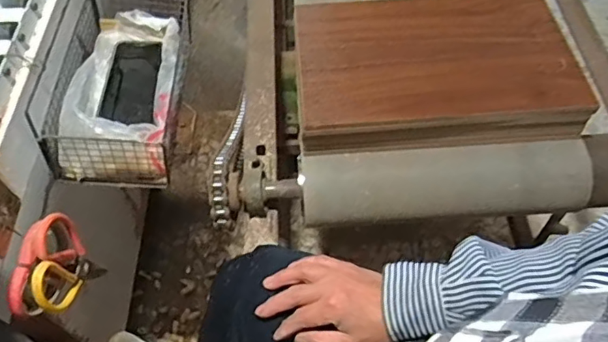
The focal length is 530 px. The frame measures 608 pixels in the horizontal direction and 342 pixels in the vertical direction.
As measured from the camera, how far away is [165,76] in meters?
0.685

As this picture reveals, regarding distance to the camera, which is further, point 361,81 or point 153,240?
point 153,240

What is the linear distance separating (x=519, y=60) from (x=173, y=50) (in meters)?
0.492

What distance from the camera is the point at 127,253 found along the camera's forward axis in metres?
1.228

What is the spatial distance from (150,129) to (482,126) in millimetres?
433

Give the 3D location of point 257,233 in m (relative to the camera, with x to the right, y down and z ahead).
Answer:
(-0.065, 0.088, 0.755)

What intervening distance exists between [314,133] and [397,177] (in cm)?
13.3

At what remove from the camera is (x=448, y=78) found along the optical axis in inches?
28.98

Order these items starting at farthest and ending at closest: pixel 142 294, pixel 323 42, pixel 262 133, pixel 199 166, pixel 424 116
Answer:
1. pixel 199 166
2. pixel 142 294
3. pixel 262 133
4. pixel 323 42
5. pixel 424 116

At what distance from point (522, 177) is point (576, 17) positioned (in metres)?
0.516

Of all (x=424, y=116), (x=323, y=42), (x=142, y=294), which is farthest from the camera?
(x=142, y=294)

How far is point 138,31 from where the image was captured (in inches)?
29.87

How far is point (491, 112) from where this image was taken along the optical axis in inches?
27.41

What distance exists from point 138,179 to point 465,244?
1.268 feet

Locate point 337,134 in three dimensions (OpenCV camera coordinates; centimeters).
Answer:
(4.5, -4.9, 70.1)

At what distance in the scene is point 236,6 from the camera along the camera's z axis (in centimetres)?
213.5

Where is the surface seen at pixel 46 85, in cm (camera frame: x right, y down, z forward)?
(-29.1, -9.7, 60.3)

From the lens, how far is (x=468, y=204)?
2.404 ft

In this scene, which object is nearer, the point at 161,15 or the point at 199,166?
the point at 161,15

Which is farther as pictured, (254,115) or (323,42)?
(254,115)

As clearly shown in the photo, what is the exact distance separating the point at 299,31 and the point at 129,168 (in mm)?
329

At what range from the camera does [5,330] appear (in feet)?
1.818

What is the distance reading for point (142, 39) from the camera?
761mm
